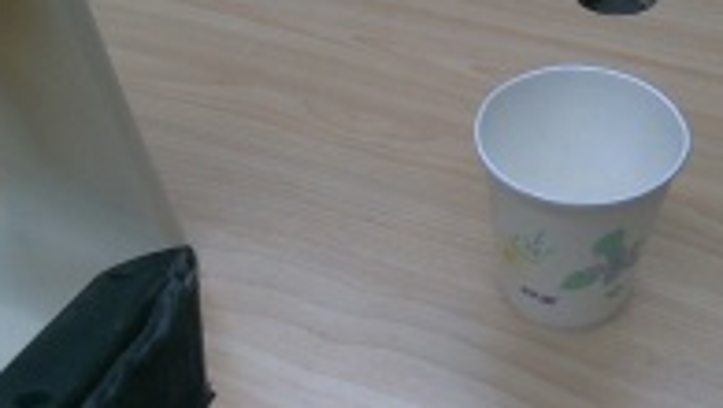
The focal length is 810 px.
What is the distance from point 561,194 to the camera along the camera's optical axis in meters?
0.31

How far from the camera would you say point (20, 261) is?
0.36 metres

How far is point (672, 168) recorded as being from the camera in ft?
0.83

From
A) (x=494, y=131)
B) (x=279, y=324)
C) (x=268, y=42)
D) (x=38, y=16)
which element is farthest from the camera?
(x=268, y=42)

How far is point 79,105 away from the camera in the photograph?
0.29 meters

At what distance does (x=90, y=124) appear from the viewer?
296mm

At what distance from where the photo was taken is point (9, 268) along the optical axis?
0.35 metres

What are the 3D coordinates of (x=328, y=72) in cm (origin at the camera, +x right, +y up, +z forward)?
(-1.8, 7.2, 45.0)

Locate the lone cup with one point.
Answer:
[580,198]

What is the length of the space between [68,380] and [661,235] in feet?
1.02

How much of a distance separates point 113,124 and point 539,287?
0.541ft

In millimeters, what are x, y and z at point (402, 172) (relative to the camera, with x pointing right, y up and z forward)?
(20, 15, 387)

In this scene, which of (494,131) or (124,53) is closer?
(494,131)

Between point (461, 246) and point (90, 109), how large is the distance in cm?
15.9

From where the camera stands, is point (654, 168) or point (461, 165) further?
point (461, 165)

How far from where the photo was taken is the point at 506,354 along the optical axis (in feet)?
1.01

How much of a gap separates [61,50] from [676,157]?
0.678 ft

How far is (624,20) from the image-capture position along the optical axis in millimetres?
455
